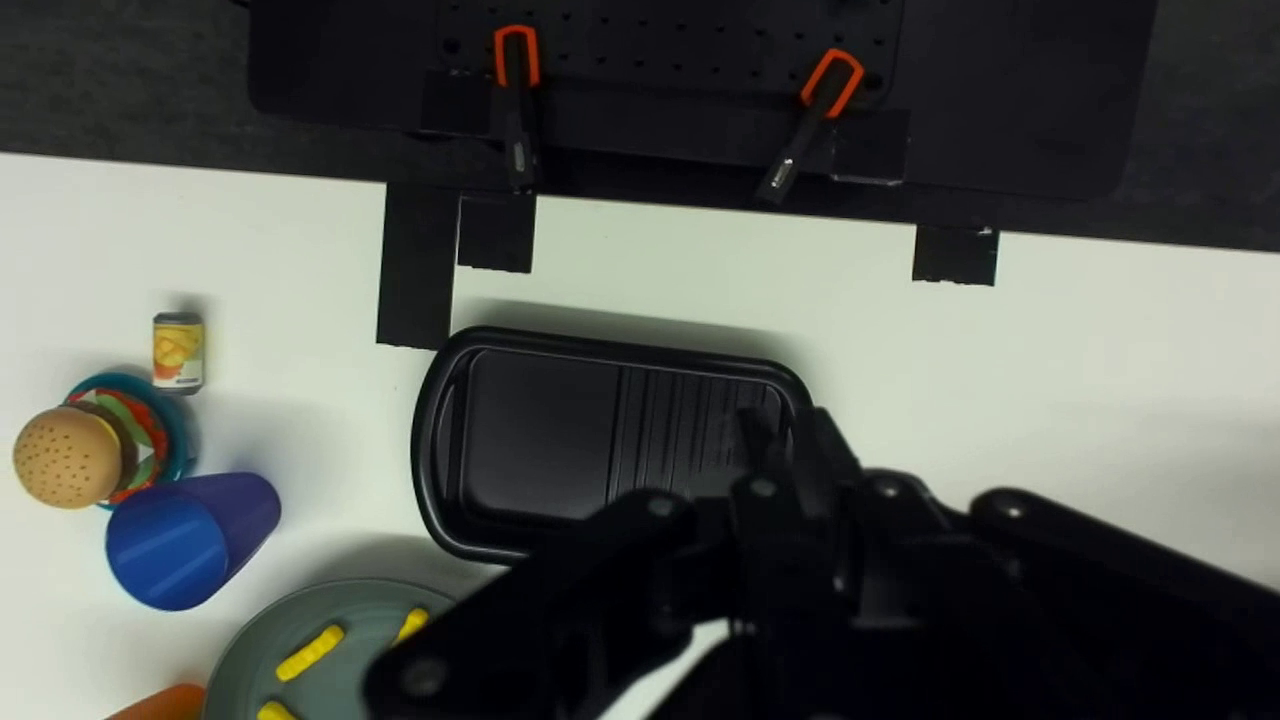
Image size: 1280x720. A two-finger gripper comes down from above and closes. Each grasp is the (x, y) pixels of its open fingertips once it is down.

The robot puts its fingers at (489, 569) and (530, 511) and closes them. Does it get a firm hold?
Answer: Yes

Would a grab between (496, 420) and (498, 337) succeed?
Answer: No

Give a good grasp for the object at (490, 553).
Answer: [[555, 385], [561, 300]]

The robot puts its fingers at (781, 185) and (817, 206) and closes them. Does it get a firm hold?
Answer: No

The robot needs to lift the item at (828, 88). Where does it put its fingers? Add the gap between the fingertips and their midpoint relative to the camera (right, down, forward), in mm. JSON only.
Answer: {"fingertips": [[781, 115], [826, 145]], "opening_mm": 36, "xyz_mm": [106, -153, 485]}

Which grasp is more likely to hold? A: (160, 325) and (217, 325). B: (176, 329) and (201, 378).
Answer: A

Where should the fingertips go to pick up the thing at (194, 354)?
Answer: [[160, 300], [216, 407]]

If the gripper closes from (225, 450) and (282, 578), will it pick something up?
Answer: No

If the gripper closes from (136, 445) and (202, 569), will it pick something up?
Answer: No

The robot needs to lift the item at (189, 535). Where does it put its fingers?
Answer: [[165, 471], [233, 594]]

